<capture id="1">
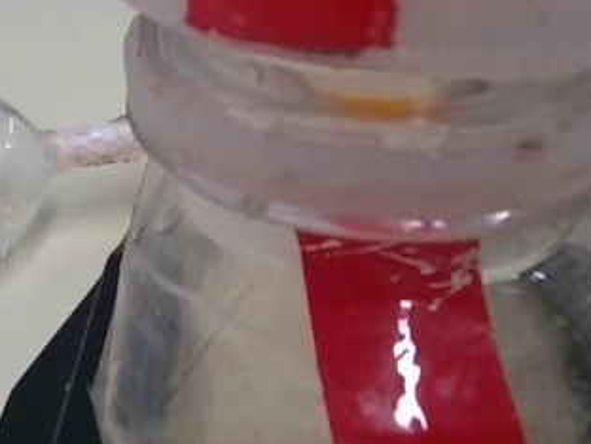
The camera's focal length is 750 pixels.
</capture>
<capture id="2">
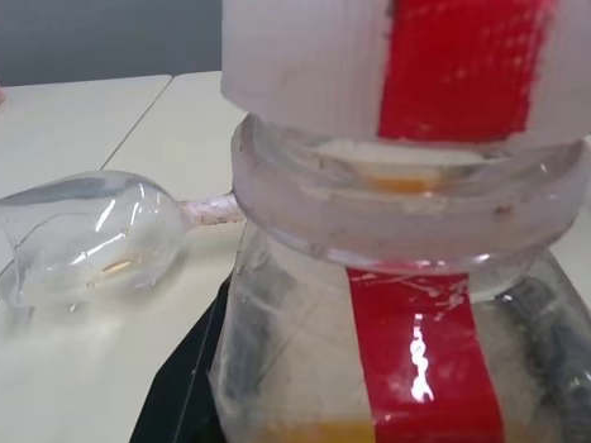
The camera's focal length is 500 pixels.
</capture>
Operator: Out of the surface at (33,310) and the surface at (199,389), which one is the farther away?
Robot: The surface at (33,310) is further away.
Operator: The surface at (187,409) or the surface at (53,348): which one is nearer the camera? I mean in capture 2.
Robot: That would be the surface at (187,409).
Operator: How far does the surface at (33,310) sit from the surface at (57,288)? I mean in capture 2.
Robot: About 0.032 metres, straight-line.
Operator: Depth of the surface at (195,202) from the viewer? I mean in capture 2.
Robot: Estimated at 0.270 metres.
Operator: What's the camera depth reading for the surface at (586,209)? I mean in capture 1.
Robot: Somewhere near 0.068 metres.
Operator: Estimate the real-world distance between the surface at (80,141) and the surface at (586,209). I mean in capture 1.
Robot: About 0.217 metres apart.
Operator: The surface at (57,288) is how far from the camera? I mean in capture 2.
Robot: Approximately 0.262 metres.
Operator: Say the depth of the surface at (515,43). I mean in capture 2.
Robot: Its depth is about 0.059 metres.
